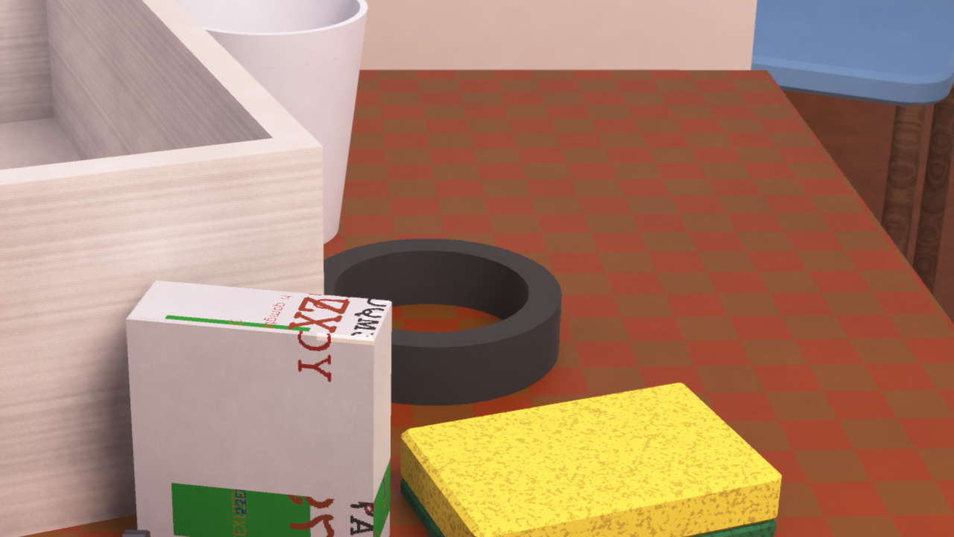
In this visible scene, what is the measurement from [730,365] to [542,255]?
12.4 cm

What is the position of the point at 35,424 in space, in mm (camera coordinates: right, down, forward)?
(-138, 49, 574)

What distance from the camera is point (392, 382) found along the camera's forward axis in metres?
0.67

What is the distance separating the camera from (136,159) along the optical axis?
0.56m

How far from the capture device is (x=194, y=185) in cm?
56.4

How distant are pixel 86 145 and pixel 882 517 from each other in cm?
43.6

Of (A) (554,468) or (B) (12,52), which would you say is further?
(B) (12,52)

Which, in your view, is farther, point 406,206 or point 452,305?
point 406,206

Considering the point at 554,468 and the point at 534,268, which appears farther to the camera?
the point at 534,268

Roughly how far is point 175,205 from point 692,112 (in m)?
0.48

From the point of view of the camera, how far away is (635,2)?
1126 millimetres

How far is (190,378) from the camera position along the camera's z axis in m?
0.55

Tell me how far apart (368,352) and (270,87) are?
249 mm

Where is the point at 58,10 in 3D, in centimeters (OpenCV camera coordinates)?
(-20.3, -12.5, 89.0)

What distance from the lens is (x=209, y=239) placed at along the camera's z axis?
1.881 ft

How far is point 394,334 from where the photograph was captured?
67.4cm

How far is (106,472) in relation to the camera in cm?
59.1
